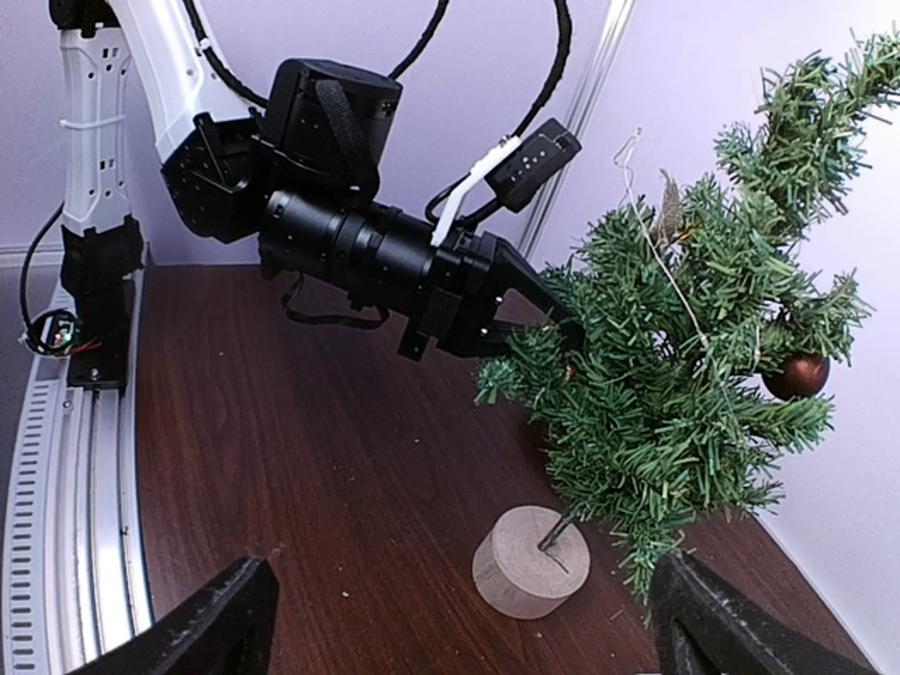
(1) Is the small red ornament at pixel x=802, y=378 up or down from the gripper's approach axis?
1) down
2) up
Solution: 1) down
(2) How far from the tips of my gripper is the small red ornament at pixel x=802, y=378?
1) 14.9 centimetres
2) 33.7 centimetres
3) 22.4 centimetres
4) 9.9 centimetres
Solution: 3) 22.4 centimetres
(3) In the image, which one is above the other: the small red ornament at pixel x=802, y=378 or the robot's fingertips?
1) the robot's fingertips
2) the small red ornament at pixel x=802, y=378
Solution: 2) the small red ornament at pixel x=802, y=378
